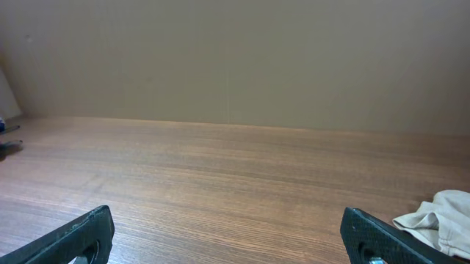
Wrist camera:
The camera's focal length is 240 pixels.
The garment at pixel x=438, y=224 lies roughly 32 cm from the fingertips.
